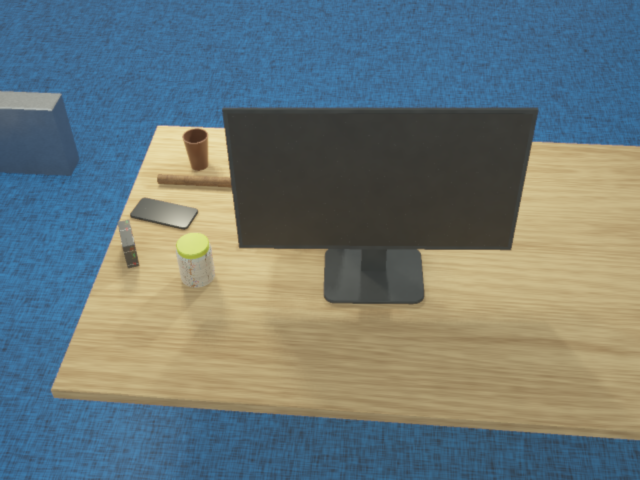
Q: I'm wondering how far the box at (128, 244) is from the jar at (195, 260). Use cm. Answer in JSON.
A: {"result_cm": 18}
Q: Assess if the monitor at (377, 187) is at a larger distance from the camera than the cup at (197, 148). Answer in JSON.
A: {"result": false}
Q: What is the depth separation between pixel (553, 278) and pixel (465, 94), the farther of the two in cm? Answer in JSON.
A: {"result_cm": 190}
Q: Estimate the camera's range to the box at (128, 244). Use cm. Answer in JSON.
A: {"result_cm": 184}
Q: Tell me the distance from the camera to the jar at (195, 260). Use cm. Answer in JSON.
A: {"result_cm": 177}
